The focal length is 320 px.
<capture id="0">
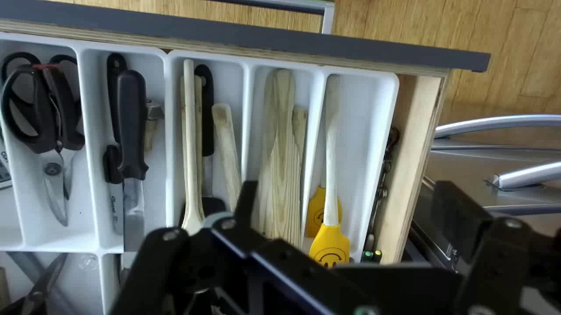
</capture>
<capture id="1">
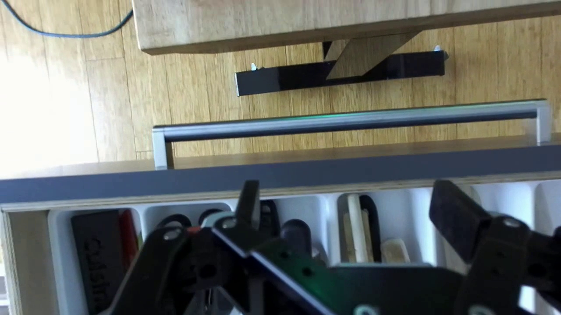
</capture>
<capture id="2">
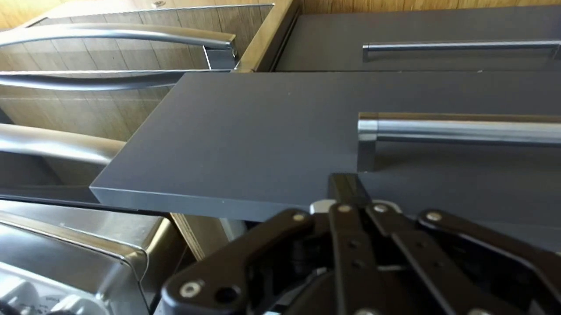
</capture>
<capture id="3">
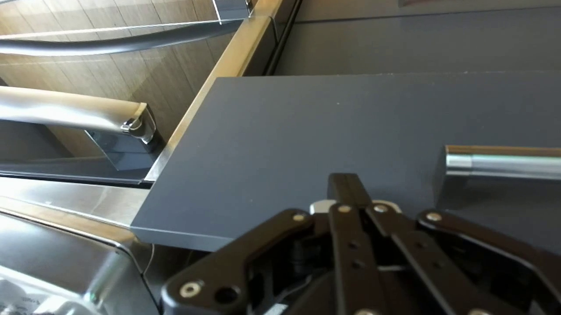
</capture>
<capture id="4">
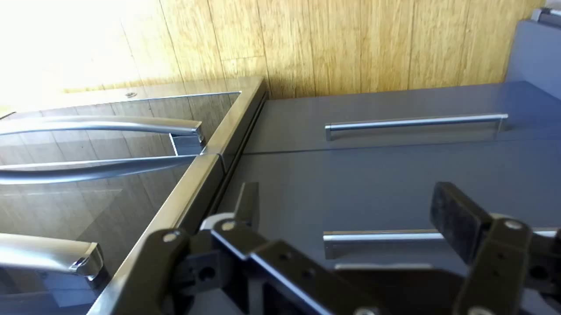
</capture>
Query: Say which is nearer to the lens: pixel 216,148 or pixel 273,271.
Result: pixel 273,271
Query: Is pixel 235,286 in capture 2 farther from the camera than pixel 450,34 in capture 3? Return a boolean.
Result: false
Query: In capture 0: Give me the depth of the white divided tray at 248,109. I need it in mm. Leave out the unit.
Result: 405
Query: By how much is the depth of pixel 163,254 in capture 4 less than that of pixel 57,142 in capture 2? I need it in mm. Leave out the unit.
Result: 254
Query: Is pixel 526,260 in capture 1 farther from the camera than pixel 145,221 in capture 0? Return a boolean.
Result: false
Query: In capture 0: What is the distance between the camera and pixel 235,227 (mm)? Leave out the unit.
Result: 114
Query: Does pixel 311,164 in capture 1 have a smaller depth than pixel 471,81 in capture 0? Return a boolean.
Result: true
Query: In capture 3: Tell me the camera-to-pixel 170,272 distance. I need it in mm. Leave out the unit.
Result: 230
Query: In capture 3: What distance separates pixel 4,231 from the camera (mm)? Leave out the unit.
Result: 214
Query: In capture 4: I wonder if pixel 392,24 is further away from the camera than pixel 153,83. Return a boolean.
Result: false
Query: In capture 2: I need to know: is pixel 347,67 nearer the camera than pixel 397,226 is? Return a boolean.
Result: false
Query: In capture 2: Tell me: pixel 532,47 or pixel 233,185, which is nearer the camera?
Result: pixel 233,185
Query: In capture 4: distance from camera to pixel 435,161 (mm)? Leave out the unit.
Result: 561
